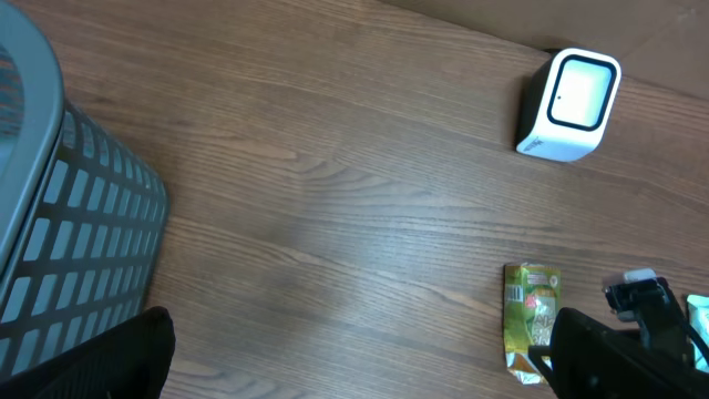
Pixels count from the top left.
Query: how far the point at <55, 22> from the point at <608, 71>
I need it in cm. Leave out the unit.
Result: 71.8
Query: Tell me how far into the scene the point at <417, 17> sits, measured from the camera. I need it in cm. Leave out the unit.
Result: 52.3
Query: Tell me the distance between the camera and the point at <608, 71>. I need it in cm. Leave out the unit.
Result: 43.6
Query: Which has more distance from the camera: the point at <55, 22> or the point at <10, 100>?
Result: point at <55, 22>
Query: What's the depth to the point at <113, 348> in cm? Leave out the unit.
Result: 7.2
